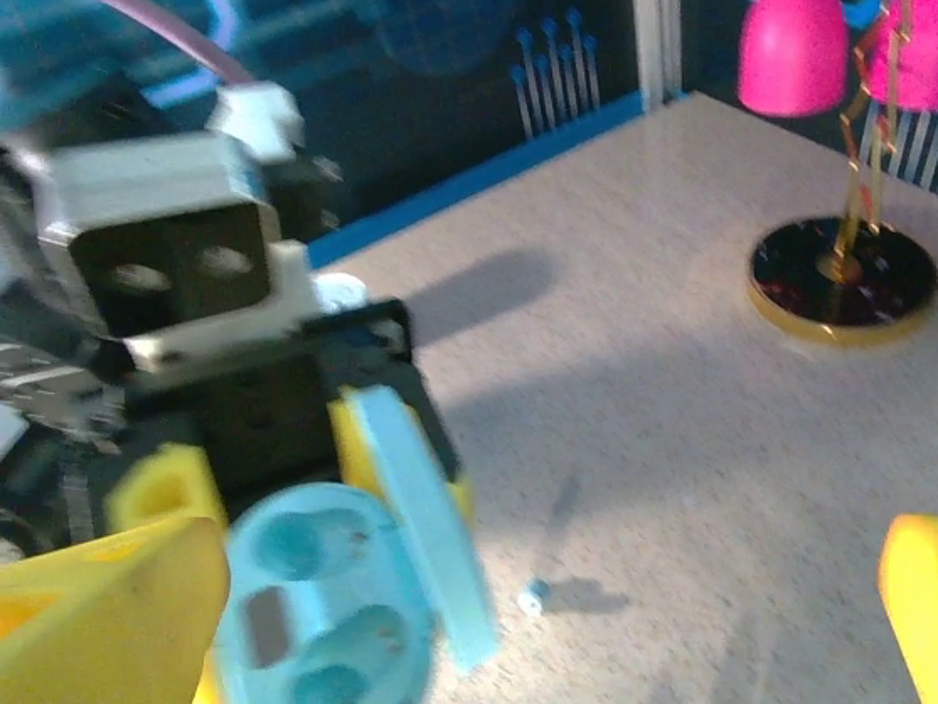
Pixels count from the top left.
A ruler laid along the lid at column 435, row 534 would read about 5.4 centimeters.
